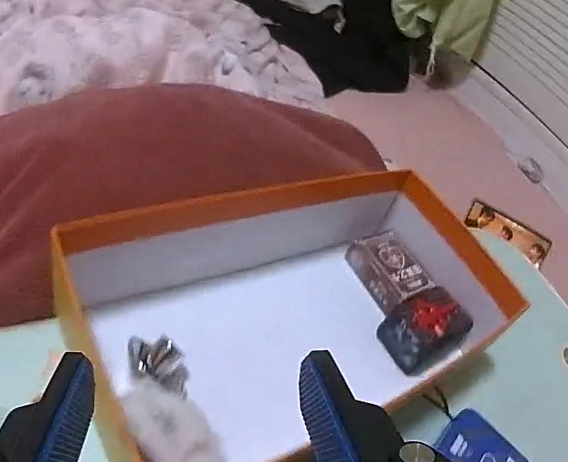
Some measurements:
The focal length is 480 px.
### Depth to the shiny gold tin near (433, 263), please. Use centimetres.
No shiny gold tin in view, so I can't say.

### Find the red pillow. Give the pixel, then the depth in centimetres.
(151, 169), 28 centimetres

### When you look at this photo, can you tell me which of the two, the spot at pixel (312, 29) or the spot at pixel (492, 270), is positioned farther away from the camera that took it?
The spot at pixel (312, 29).

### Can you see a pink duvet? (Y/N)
Y.

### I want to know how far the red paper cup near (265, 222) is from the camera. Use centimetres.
I can't answer that: there isn't a red paper cup in the photo.

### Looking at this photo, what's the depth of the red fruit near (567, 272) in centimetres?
I can't tell, because I don't see any red fruit.

